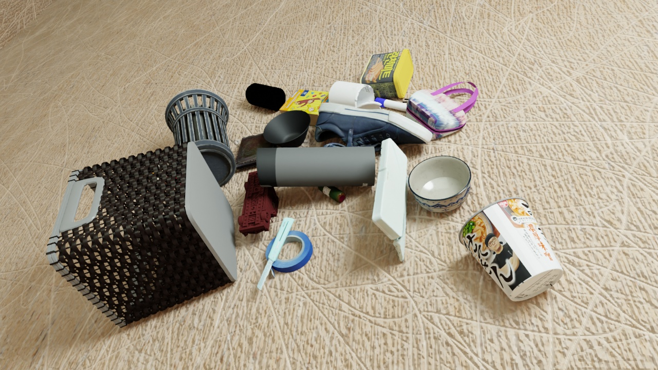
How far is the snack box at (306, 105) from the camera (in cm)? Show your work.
Edge pixels: (280, 107), (316, 123)
Actual span ≈ 10.2 cm
Apparent span = √((316 − 280)² + (123 − 107)²) = 39 px
Focal length ≈ 470 px
Depth = focal length × actual span ÷ apparent span = 470 × 10.2 ÷ 39 = 122.9 cm
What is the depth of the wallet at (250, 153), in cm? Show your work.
Edge pixels: (236, 168), (266, 141)
Actual span ≈ 10.3 cm
Apparent span = √((266 − 236)² + (168 − 141)²) = 40 px
Depth = focal length × actual span ÷ apparent span = 470 × 10.3 ÷ 40 = 121.0 cm
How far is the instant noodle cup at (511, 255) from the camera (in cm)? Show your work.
Edge pixels: (486, 207), (533, 296)
Actual span ≈ 15.8 cm
Apparent span = √((533 − 486)² + (296 − 207)²) = 101 px
Depth = focal length × actual span ÷ apparent span = 470 × 15.8 ÷ 101 = 73.5 cm
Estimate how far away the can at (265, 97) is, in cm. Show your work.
Edge pixels: (245, 92), (285, 101)
Actual span ≈ 11.5 cm
Apparent span = √((285 − 245)² + (101 − 92)²) = 41 px
Depth = focal length × actual span ÷ apparent span = 470 × 11.5 ÷ 41 = 131.8 cm
